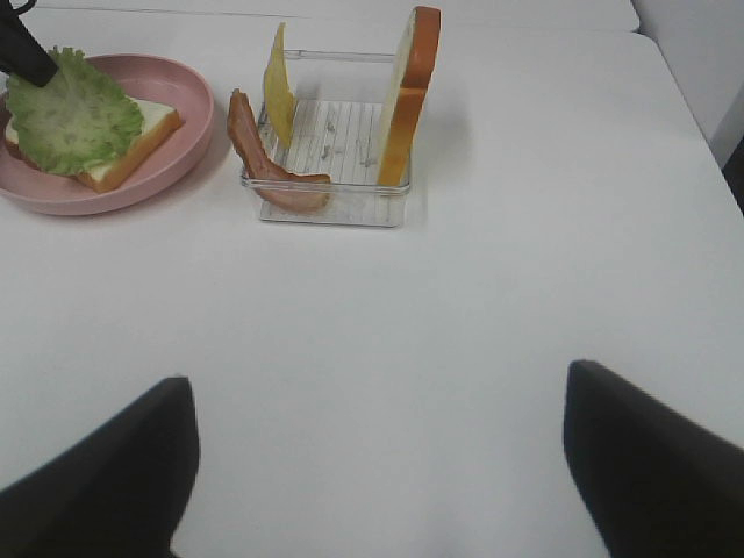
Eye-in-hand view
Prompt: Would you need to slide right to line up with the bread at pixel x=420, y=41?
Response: yes

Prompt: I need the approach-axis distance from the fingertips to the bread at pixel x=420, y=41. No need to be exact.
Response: 352 millimetres from the fingertips.

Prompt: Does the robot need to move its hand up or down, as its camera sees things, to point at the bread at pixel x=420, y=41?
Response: Up, in the camera frame.

